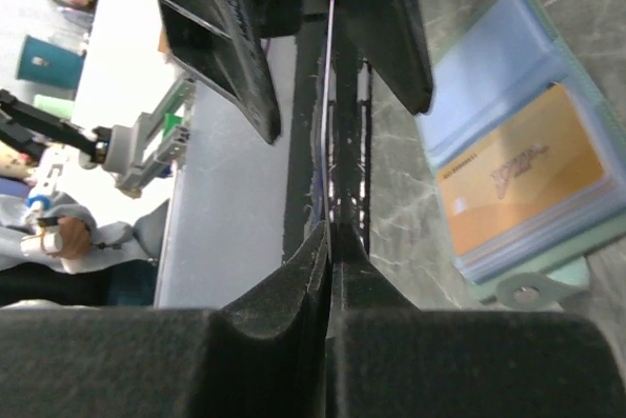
<question>How long is the tan-orange credit card seen at (531, 163), measured along its longest visible side, in metres?</question>
<answer>0.083 meters</answer>
